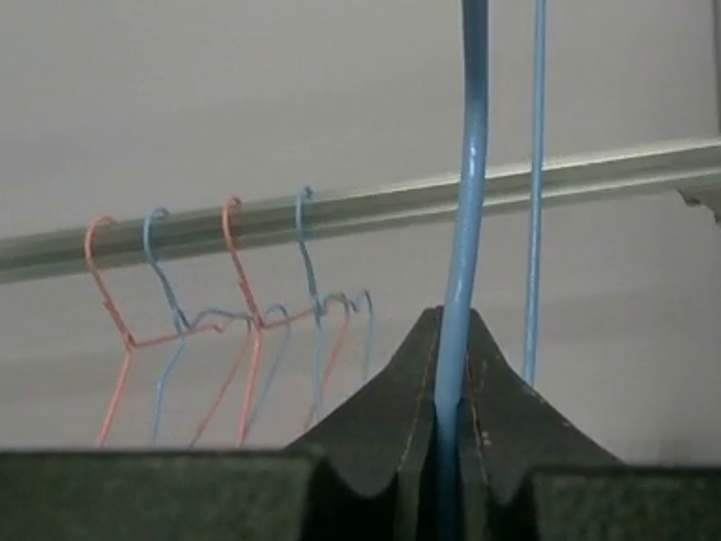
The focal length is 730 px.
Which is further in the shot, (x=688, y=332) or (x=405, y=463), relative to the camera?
(x=688, y=332)

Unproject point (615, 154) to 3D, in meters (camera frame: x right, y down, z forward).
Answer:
(0.176, -0.080, 0.486)

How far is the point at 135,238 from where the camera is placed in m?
0.563

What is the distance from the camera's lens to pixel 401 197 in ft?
1.703

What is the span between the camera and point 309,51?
0.806m

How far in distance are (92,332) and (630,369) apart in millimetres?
687

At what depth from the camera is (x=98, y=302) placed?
974 millimetres

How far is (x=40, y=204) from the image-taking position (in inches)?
36.69

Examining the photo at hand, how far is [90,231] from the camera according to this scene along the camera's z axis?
1.869 ft

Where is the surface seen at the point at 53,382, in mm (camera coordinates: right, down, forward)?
(-402, 147, 1025)

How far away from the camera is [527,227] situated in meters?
0.844

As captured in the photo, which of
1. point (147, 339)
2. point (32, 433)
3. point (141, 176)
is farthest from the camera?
point (32, 433)

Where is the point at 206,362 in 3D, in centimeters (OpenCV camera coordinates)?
(-19.4, 11.7, 97.7)

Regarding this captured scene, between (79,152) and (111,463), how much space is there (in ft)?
3.055

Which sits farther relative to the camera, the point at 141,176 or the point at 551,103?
the point at 141,176

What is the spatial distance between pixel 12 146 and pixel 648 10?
2.442 ft

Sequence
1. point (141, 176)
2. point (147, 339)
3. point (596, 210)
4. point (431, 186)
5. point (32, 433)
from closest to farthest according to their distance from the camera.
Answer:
point (431, 186) → point (596, 210) → point (141, 176) → point (147, 339) → point (32, 433)

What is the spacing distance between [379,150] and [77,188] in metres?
0.369

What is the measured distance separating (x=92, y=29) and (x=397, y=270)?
44.0 cm

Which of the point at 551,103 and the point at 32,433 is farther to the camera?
the point at 32,433

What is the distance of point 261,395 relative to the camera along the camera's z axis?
0.980 meters

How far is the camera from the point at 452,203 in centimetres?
51.2

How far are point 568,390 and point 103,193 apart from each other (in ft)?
2.025
